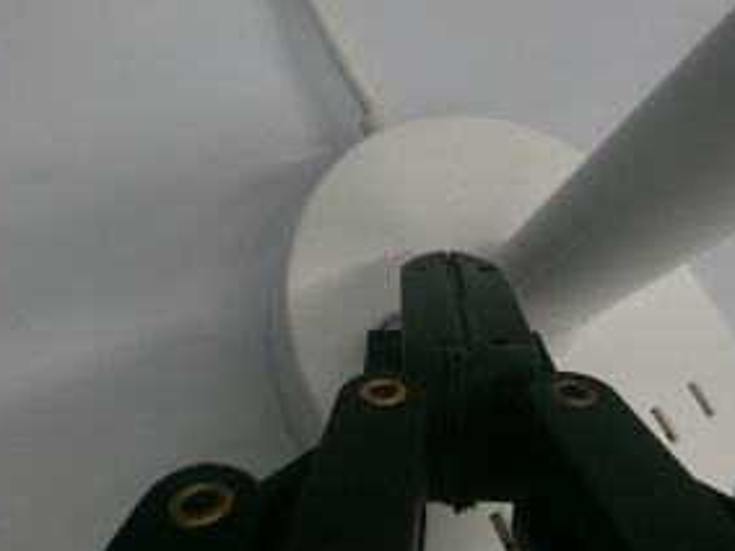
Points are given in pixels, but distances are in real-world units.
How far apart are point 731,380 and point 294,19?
0.522 feet

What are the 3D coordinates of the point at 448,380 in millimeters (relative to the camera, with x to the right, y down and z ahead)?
(11, 14, 75)

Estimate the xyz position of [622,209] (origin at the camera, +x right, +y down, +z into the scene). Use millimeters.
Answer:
(36, -9, 78)

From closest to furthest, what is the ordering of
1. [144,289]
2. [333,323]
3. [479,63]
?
[333,323], [144,289], [479,63]

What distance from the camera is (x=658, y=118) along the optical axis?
68mm

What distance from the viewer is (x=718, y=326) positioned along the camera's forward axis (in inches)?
5.18

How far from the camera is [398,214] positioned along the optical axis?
12.2 centimetres

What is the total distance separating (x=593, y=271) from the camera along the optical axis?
0.288 feet

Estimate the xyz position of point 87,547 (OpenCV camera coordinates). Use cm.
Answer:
(-5.4, 5.3, 11.2)

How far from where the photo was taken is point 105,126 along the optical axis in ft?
0.488

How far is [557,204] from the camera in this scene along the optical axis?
0.082m

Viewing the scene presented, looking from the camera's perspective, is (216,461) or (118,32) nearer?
(216,461)

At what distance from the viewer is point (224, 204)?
14.8 cm

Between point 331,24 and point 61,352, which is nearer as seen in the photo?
point 61,352

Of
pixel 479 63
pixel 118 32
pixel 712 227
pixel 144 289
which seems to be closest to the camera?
pixel 712 227

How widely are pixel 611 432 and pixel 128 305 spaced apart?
4.27 inches

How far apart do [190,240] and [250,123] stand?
0.130ft

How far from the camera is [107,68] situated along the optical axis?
156 millimetres

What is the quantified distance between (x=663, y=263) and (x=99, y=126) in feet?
0.448

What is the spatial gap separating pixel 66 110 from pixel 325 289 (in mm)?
91

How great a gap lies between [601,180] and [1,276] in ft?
0.412

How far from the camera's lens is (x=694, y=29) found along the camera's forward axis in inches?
9.03

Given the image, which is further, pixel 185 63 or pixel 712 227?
pixel 185 63
